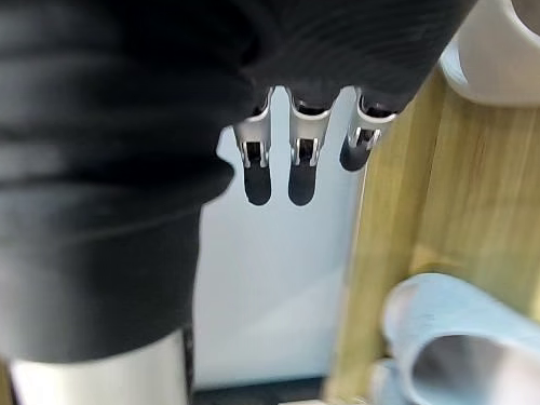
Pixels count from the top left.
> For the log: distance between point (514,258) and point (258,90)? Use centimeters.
Roughly 24 cm
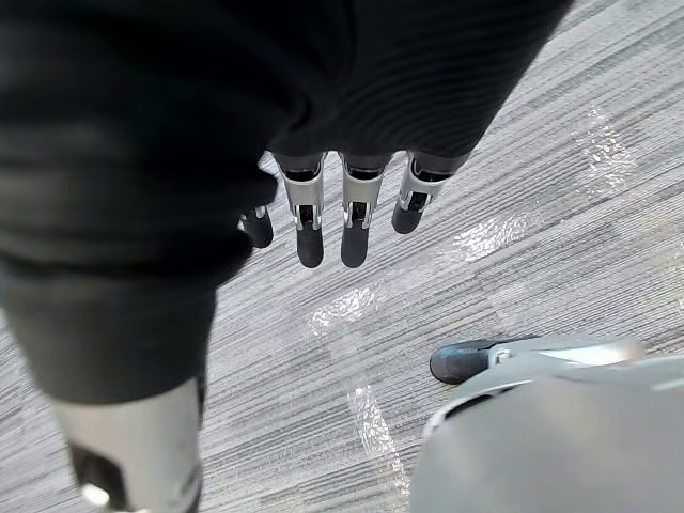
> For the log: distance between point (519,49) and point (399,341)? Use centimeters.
Roughly 53 cm
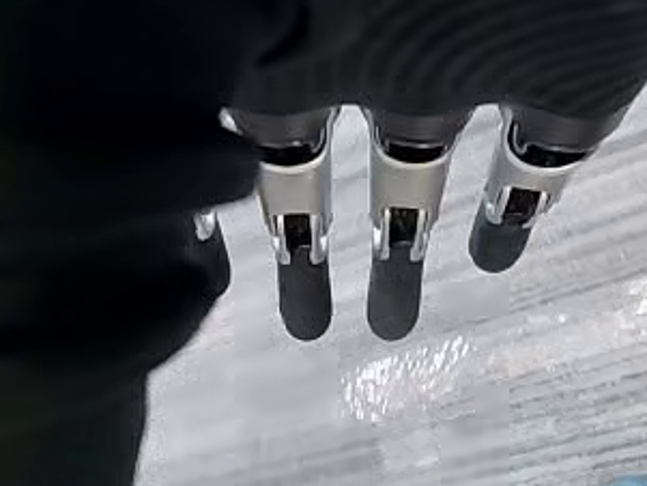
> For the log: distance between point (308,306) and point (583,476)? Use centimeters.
Roughly 42 cm
